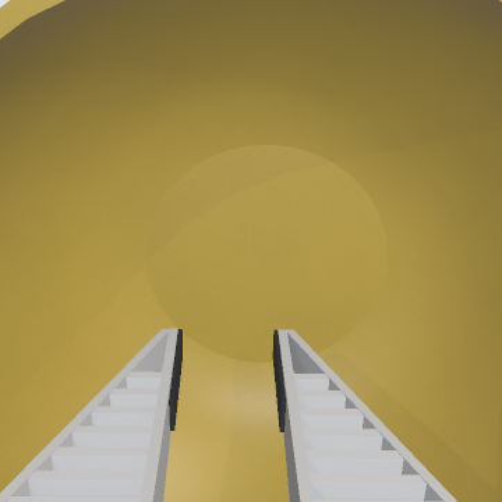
Pixel (313, 343), relative to the gripper: left side or right side? right
Please estimate how far the bowl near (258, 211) lies ahead of the gripper tips along its pointing axis. 2.7 cm
Verify: TCP axis passes within 4 cm of the bowl. Reply YES or NO. YES
How far does pixel (313, 343) lie from the point of view of this shot? 17.3 cm
